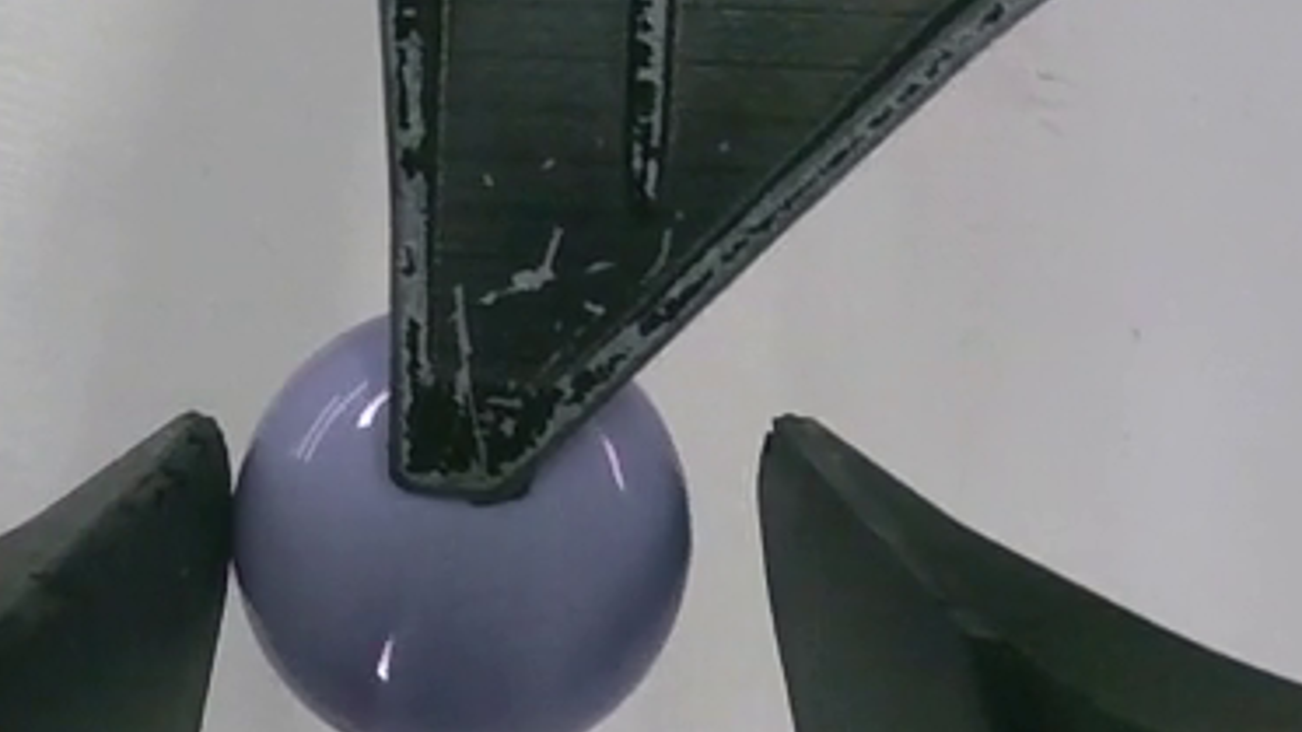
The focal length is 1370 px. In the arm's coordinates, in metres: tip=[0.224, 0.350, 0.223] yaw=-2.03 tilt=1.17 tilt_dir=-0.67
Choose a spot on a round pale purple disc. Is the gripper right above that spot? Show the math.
Round pale purple disc: pixel (463, 635)
Where the gripper would land: (499, 447)
Offset right in the picture ~ -0.007 m
Offset up in the picture ~ -0.020 m
Picture right, in the arm's axes = (cos(yaw), sin(yaw)) = (cos(-2.03), sin(-2.03)) = (-0.443, -0.896)
Picture up, in the arm's axes = (-sin(yaw), cos(yaw)) = (0.896, -0.443)
Move = offset right * picture right + offset up * picture up = -0.007 * (-0.443, -0.896) + (-0.020) * (0.896, -0.443) = (-0.015, 0.015) m
Goal = tip + move = (0.224, 0.350) + (-0.015, 0.015) = (0.209, 0.365) m
Distance to move = sqrt((-0.015)**2 + 0.015**2) = 0.021 m
Lined up (within 0.02 m)? 0.021 >= 0.02, so no
